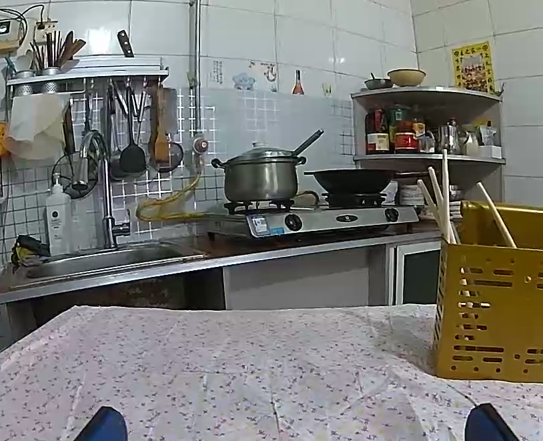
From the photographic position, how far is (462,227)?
15.93 inches

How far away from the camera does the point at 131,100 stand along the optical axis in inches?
54.96

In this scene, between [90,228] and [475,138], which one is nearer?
[90,228]

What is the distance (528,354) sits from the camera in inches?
12.62

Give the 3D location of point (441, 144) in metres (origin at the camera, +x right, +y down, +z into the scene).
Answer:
(0.794, -0.385, 1.819)

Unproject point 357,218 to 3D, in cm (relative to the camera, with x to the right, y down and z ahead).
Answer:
(28.4, -1.1, 135.7)

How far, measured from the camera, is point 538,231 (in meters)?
0.38

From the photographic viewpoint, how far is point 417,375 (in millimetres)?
358

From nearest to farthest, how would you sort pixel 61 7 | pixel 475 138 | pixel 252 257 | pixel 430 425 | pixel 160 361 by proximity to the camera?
pixel 430 425, pixel 160 361, pixel 252 257, pixel 61 7, pixel 475 138

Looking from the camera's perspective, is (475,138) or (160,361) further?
(475,138)

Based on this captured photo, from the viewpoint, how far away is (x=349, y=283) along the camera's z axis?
4.416 ft

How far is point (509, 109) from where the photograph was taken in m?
1.75

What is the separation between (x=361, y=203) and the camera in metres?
1.49

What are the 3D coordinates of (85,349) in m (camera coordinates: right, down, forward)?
(-0.228, 0.146, 0.443)

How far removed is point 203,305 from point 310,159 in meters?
0.99

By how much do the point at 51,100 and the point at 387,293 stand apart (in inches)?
51.83

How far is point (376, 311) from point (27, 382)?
1.487ft

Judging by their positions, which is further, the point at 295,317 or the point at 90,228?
the point at 90,228

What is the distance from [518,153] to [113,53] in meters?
1.83

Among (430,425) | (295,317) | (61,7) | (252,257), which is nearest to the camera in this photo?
(430,425)

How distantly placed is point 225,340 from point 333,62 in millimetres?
1775

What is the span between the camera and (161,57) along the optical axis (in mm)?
1516

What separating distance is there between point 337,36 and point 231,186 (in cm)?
112.3
